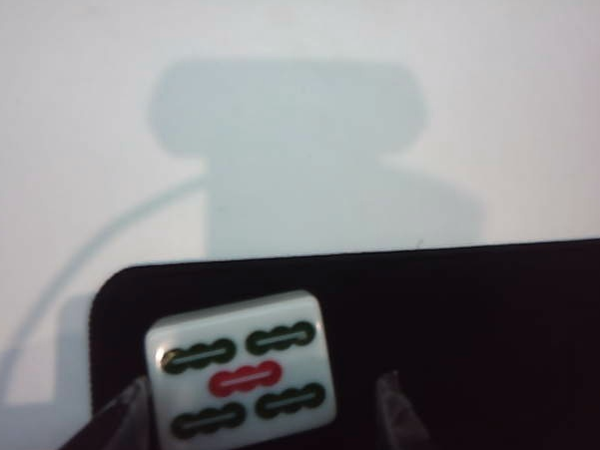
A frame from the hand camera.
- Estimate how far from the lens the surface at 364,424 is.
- approx. 13.8 cm
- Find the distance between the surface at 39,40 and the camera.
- approx. 13.1 cm
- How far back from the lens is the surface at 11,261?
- approx. 12.7 cm
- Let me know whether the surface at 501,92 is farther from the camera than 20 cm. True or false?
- false
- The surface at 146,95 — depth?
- approx. 13.5 cm
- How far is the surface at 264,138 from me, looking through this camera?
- approx. 14.0 cm
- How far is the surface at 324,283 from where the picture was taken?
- approx. 13.8 cm
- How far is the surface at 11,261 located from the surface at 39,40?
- approx. 6.4 cm
